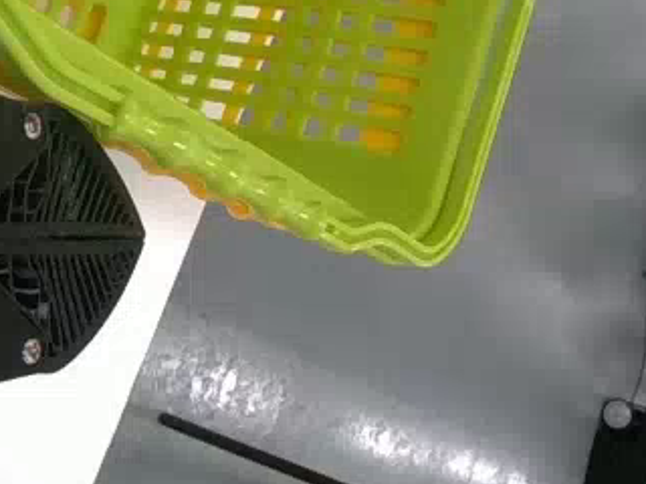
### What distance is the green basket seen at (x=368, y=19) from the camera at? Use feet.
approximately 1.1 ft

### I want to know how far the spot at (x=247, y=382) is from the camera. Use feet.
approximately 5.5 ft

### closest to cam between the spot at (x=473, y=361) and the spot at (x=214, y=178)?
the spot at (x=214, y=178)

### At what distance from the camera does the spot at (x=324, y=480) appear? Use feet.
approximately 4.5 ft

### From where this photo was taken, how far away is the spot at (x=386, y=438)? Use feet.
approximately 7.3 ft

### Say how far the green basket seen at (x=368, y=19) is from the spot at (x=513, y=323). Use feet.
approximately 8.6 ft

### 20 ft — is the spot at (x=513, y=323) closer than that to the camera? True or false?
true

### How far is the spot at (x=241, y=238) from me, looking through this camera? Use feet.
approximately 5.2 ft

